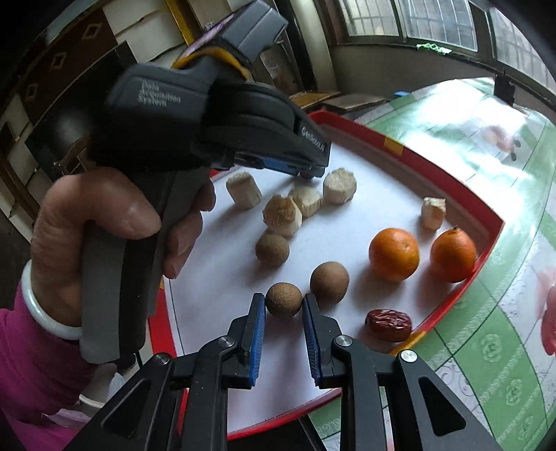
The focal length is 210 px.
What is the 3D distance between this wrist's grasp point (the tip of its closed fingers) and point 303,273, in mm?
29

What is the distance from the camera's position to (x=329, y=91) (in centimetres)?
126.0

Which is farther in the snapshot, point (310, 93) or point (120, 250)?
point (310, 93)

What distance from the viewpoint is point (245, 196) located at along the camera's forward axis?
0.620 ft

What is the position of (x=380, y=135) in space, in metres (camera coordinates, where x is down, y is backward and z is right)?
(-0.119, -0.188, 0.108)

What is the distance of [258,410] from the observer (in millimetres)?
100

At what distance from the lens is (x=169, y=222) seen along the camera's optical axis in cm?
9.1

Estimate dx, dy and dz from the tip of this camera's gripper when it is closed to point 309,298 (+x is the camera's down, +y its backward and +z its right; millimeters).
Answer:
(-9, 17, 15)

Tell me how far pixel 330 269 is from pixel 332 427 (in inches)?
3.90

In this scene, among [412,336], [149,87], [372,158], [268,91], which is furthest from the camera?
[372,158]

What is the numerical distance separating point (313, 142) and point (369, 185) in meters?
0.108

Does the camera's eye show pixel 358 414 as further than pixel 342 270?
No

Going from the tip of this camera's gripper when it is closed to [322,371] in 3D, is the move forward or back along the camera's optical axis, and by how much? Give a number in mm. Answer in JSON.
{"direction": "back", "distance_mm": 63}

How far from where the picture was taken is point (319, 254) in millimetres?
152

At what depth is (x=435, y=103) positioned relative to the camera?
0.721 ft

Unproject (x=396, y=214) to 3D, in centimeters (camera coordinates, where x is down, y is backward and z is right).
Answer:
(-2.6, -15.5, 9.5)

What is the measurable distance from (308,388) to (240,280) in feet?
0.295

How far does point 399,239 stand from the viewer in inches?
4.33

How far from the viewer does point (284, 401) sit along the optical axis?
0.330 ft

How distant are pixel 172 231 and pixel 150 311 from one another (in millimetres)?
43

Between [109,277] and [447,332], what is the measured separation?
0.188 m

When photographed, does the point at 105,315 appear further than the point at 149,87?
Yes

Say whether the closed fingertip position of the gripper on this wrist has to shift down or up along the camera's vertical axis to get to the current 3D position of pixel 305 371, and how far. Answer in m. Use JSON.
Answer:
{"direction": "down", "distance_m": 0.036}

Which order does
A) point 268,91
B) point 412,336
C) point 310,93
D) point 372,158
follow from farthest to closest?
1. point 310,93
2. point 372,158
3. point 412,336
4. point 268,91

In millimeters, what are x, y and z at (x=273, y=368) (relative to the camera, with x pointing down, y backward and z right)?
(73, -114, -4)

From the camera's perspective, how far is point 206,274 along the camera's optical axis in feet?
0.553
